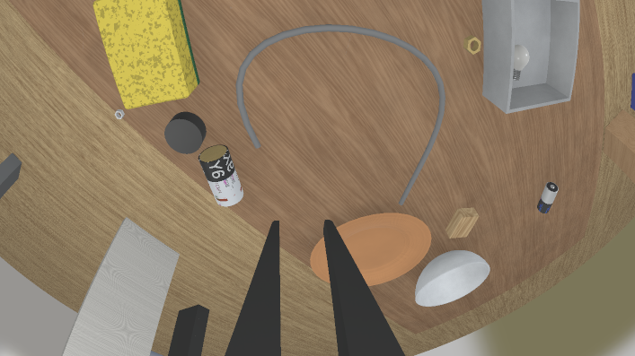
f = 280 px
Question: Give the lateral move that would center the gripper on the bulb. Answer in inches.
Answer: right by 9.2 inches

Question: Compared with the jaws, is the nut at (121, 113) on the left or the right?
Answer: left

Question: What is the forward (approach-axis) distance from the jaw tips to the cap (inches)?
Answer: 6.3 inches

